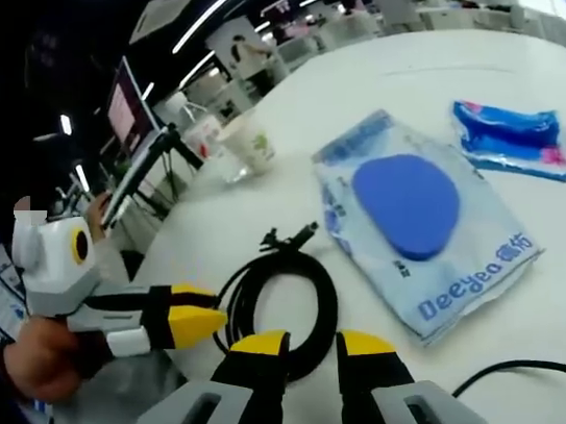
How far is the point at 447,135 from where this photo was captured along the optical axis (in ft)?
0.57

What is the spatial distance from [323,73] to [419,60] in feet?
1.03

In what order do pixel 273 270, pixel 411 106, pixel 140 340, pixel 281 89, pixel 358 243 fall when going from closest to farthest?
pixel 140 340 < pixel 358 243 < pixel 273 270 < pixel 411 106 < pixel 281 89

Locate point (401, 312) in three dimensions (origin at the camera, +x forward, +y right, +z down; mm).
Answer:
(103, 67, 57)

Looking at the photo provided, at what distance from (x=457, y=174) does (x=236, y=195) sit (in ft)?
0.94

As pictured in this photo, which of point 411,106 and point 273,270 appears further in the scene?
point 411,106

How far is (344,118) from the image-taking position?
0.31 metres

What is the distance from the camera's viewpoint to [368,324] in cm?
12.0

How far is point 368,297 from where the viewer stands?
132 millimetres

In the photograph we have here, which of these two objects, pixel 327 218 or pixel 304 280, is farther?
pixel 327 218

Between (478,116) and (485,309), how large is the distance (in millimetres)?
175

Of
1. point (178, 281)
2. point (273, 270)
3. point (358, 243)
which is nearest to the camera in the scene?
point (358, 243)

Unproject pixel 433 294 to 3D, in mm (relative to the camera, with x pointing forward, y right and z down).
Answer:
(97, 85, 46)

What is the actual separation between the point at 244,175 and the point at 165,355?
0.975 ft

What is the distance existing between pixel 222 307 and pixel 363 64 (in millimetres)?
637

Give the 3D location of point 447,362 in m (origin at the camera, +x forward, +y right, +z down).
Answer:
(0.075, 0.090, 0.084)

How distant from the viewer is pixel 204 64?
361.3 cm

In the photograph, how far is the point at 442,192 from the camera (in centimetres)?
13.3

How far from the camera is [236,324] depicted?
0.17 m

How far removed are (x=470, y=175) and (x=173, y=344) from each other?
26.0 centimetres

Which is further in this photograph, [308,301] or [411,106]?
[411,106]

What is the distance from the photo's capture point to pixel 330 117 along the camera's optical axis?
33.3cm

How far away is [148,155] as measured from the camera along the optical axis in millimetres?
415
